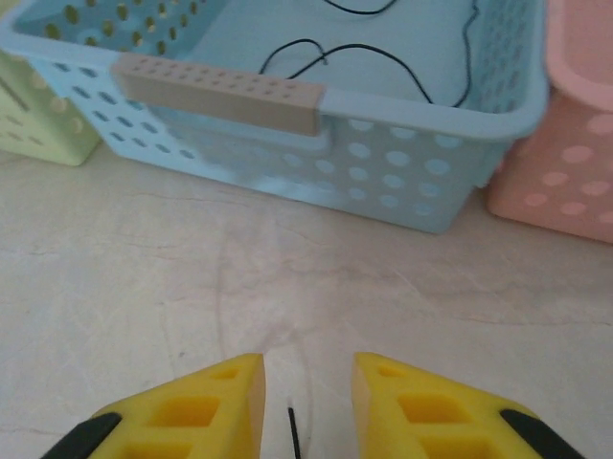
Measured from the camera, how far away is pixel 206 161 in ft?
0.62

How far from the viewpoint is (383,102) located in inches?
4.47

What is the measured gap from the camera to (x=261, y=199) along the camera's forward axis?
0.664 ft

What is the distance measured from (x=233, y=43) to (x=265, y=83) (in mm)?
171

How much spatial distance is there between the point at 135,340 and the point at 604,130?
19.5 cm

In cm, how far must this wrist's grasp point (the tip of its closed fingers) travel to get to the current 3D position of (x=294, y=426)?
6.9

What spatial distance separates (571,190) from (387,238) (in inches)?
3.03

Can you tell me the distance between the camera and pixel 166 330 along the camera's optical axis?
171 mm

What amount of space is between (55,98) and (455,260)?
0.708 ft

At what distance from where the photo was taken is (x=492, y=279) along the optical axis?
6.68 inches

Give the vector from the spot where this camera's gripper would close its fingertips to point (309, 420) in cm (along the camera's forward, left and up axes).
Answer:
(5.5, -0.2, -4.0)

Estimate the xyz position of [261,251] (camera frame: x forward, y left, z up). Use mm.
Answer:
(187, 20, -10)

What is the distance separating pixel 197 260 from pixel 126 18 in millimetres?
144

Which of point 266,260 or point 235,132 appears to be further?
point 266,260

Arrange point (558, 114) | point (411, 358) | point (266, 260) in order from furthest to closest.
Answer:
point (266, 260) > point (411, 358) > point (558, 114)

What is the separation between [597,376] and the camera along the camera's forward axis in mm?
147

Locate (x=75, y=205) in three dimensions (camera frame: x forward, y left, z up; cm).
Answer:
(21.2, 12.9, 1.5)

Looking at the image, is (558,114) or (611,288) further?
(611,288)

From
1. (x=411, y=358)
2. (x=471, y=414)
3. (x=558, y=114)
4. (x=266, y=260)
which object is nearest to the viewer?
(x=471, y=414)

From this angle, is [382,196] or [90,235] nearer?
[382,196]

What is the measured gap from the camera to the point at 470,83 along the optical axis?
22.3 cm

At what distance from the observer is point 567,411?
14.2cm

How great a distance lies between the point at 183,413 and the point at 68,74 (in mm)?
156

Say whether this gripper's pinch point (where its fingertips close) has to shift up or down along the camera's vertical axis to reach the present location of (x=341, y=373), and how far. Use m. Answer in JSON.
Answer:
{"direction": "down", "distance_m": 0.024}

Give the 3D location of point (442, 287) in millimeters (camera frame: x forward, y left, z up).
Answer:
(170, -63, -26)

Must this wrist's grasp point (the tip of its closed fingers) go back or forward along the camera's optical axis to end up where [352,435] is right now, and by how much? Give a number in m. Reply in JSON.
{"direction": "forward", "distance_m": 0.051}

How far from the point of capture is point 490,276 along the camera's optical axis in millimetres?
170
